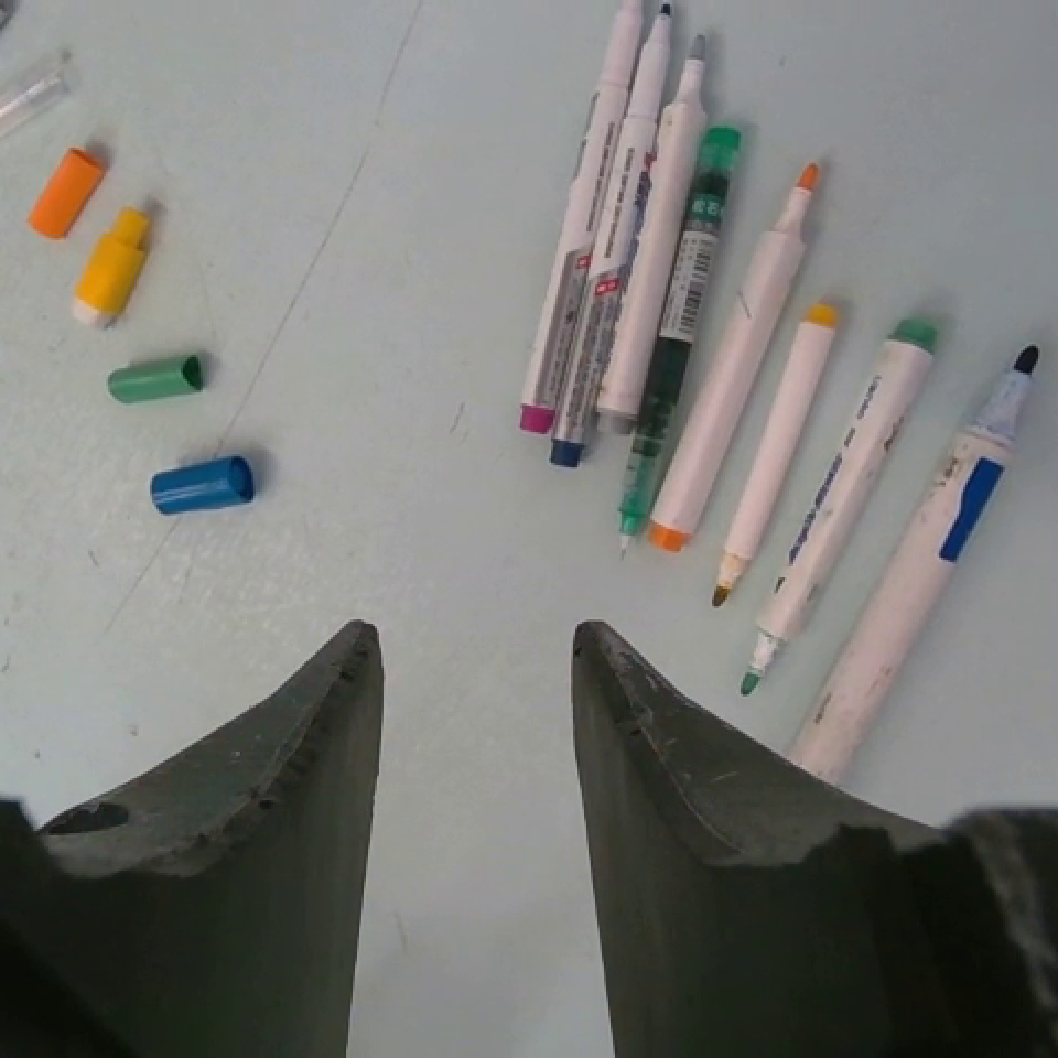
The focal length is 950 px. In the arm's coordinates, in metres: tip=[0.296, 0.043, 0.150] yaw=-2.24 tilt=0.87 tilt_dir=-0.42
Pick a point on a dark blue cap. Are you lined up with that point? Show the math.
Dark blue cap: at (206, 486)
Spot straight below the gripper: (613, 565)
Gap right in the image ≈ -0.129 m
Gap up in the image ≈ 0.025 m
Image right, in the arm's axes = (cos(yaw), sin(yaw)) = (cos(-2.24), sin(-2.24)) = (-0.620, -0.784)
Image up, in the arm's axes = (-sin(yaw), cos(yaw)) = (0.784, -0.620)
Move = gap right × image right + gap up × image up = -0.129 × (-0.620, -0.784) + 0.025 × (0.784, -0.620) = (0.100, 0.086) m
Goal = tip + move = (0.296, 0.043) + (0.100, 0.086) = (0.396, 0.129) m
Length of the move = √(0.100² + 0.086²) = 0.132 m
Lined up (within 0.02 m)? 0.132 ≥ 0.02, so no
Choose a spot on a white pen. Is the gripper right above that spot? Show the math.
White pen: at (907, 594)
Spot straight below the gripper: (613, 565)
Gap right in the image ≈ 0.081 m
Gap up in the image ≈ -0.005 m
Image right, in the arm's axes = (cos(yaw), sin(yaw)) = (cos(-2.24), sin(-2.24)) = (-0.620, -0.784)
Image up, in the arm's axes = (-sin(yaw), cos(yaw)) = (0.784, -0.620)
Move = gap right × image right + gap up × image up = 0.081 × (-0.620, -0.784) + (-0.005) × (0.784, -0.620) = (-0.054, -0.060) m
Goal = tip + move = (0.296, 0.043) + (-0.054, -0.060) = (0.242, -0.017) m
Length of the move = √((-0.054)² + (-0.060)²) = 0.081 m
Lined up (within 0.02 m)? 0.081 ≥ 0.02, so no
